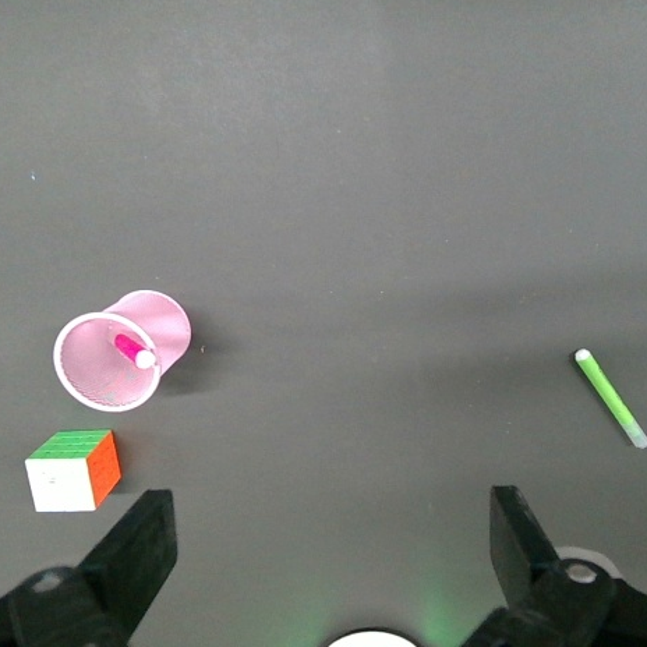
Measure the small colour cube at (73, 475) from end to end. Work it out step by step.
Real size ≈ 8.2 cm
Edge pixels: (71, 431), (75, 510)
Size in pixels = √((75 - 71)² + (510 - 431)²) = 79 px
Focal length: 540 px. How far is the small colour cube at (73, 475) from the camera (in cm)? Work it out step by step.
Depth = focal length × real size / size in pixels = 540 × 8.2 / 79 = 56.1 cm
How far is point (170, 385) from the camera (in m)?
0.562
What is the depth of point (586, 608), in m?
0.094
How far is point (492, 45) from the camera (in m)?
0.473
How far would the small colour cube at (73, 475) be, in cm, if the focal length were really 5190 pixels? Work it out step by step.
Depth = focal length × real size / size in pixels = 5190 × 8.2 / 79 = 538.7 cm
